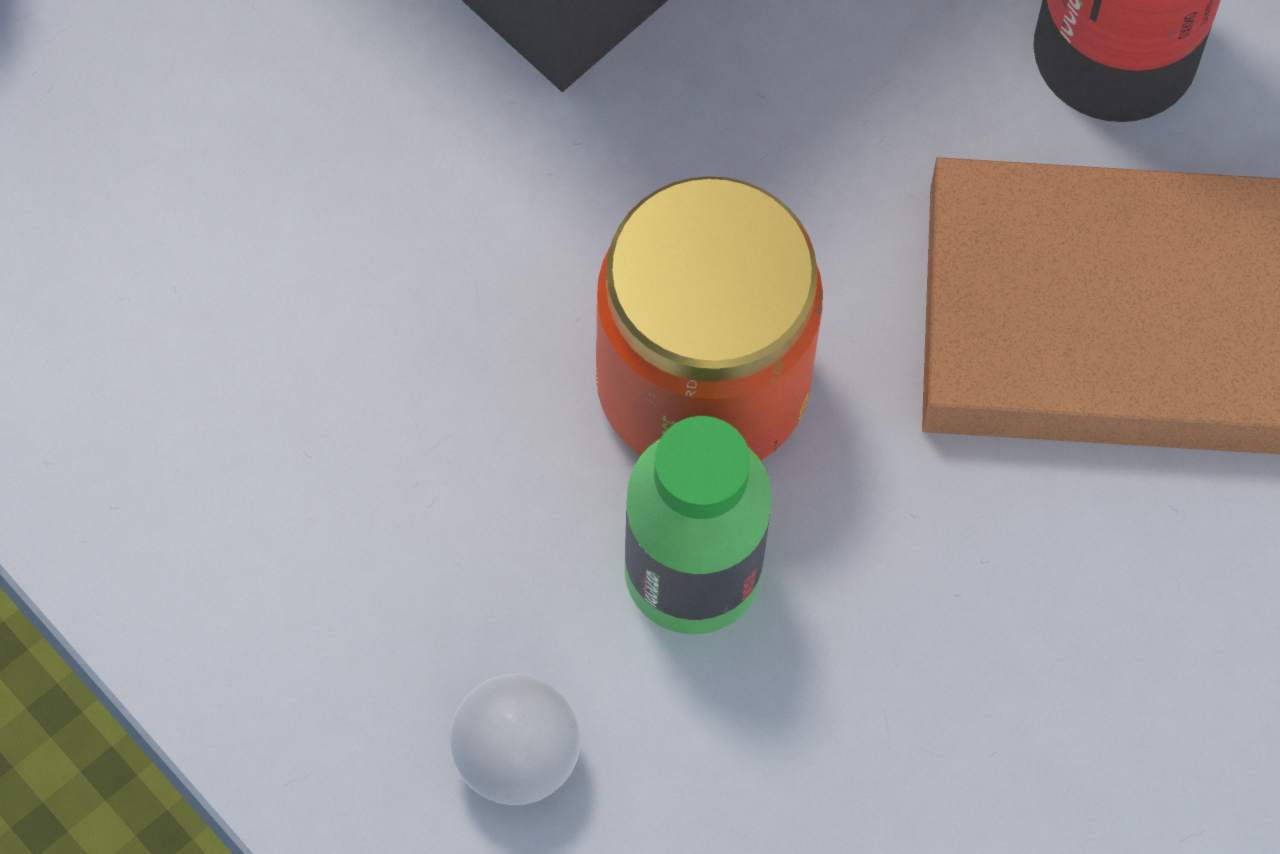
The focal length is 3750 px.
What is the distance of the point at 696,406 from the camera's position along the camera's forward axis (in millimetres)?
1225

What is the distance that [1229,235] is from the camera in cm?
129.7

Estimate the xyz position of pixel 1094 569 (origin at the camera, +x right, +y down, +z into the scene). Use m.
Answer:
(0.155, 0.049, 1.277)

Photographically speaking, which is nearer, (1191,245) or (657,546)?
(657,546)

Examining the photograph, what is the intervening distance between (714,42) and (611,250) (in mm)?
161

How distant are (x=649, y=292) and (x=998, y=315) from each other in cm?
14.1

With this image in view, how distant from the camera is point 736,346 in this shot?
1.203 metres

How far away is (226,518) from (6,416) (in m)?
0.086

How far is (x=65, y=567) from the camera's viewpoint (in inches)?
50.05

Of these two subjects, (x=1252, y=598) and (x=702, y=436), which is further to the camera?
(x=1252, y=598)

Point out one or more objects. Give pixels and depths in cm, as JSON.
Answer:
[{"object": "ball", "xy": [514, 739], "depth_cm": 120.7}]

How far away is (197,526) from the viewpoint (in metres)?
1.278

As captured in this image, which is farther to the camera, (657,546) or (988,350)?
(988,350)

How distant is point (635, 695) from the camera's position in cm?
125.8

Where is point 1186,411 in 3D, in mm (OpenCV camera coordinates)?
(185, -5, 1272)

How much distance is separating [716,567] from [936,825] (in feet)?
0.391

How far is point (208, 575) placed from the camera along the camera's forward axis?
1.271 meters

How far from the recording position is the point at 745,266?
47.79 inches
